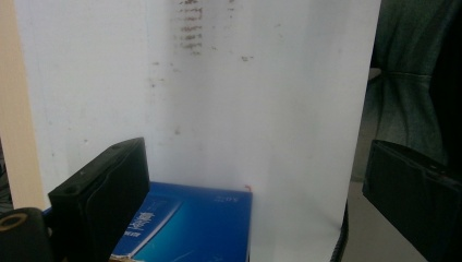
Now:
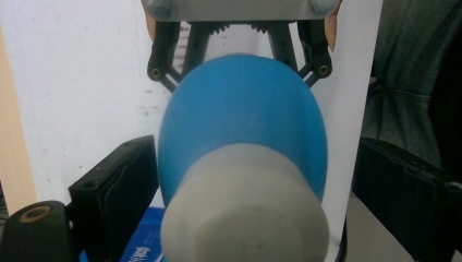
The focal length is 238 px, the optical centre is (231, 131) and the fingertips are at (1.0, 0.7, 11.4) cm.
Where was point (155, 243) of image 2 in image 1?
[159, 210]
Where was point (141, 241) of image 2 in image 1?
[145, 208]
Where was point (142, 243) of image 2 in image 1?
[146, 210]
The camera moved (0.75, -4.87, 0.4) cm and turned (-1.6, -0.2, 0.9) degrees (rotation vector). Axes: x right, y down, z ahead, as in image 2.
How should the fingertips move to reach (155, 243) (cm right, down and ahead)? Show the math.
Match in image 1: (159, 210)
Lens distortion: small
Without the rotation = (159, 210) rotated by (1.6, 0.2, -0.9) degrees = (162, 204)
Shift in y = 204 - 243 = -39 px
Pixels from centre = 204 - 131 = 73 px
Depth = (focal length × move down - pixels from centre × move ahead) / shift = (238 × (-4.87) - 73 × 0.4) / (-39) = (-1159.06 - 29.2) / (-39) = -1188.26 / (-39) = 30.5 cm
Right of the camera ≈ -9.9 cm
Down from the camera ≈ 14.6 cm
From the fingertips = (right, down, depth) - fingertips = (-9.9, 14.6, 30.5) - (1.0, 0.7, 11.4) = (-10.9, 13.9, 19.1) cm
Would the fingertips close on that exact spot? no
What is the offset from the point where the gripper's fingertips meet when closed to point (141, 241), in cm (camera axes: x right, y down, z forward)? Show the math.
Match in image 1: (145, 208)
Lens distortion: small
Without the rotation = (145, 208) rotated by (1.6, 0.2, -0.9) degrees = (148, 202)
Shift in y = 202 - 241 = -39 px
Pixels from centre = 202 - 131 = 71 px
Depth = (focal length × move down - pixels from centre × move ahead) / shift = (238 × (-4.87) - 71 × 0.4) / (-39) = (-1159.06 - 28.4) / (-39) = -1187.46 / (-39) = 30.4 cm
Right of the camera ≈ -11.7 cm
Down from the camera ≈ 14.3 cm
From the fingertips = (right, down, depth) - fingertips = (-11.7, 14.3, 30.4) - (1.0, 0.7, 11.4) = (-12.7, 13.6, 19.0) cm
Would the fingertips close on that exact spot? no
